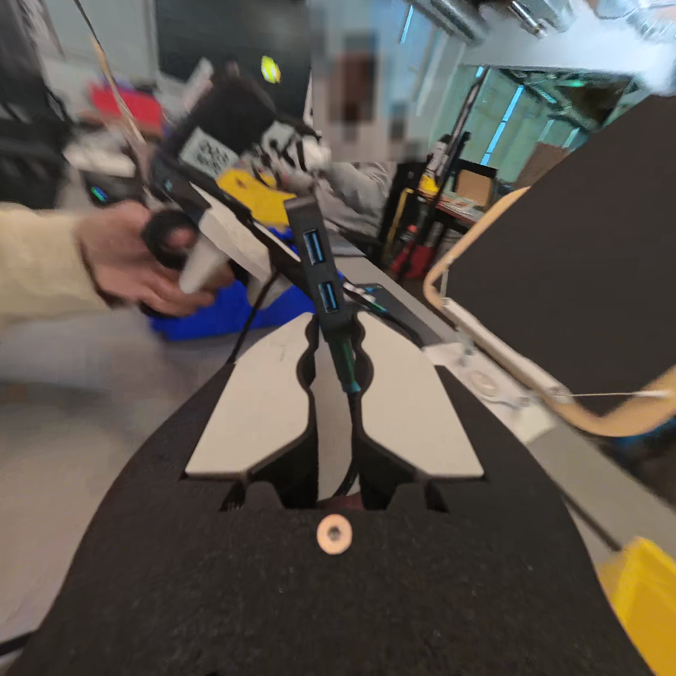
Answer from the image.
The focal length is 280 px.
1. Less than 1 metre between the lens and the spot at pixel (158, 0)? Write 1 for yes and 0 for no.
0
2. how far is the spot at pixel (255, 13) from the spot at pixel (158, 0) in real life
No need to be exact.
0.83 metres.
3. The spot at pixel (255, 13) is further than the spot at pixel (18, 177) by how much? No need to be exact.
1.67 metres.
4. From this vantage point, how far off is the spot at pixel (388, 485)? No need to be exact.
0.07 metres.
5. I'm wondering how far the spot at pixel (193, 190) is from the spot at pixel (658, 49). No need to be exact.
5.88 metres.
6. Can you measure the spot at pixel (360, 339) to the spot at pixel (388, 485)? No need to be exact.
0.06 metres.
7. How far is the spot at pixel (360, 339) from me, looking through this camera? No need to be exact.
0.12 metres.
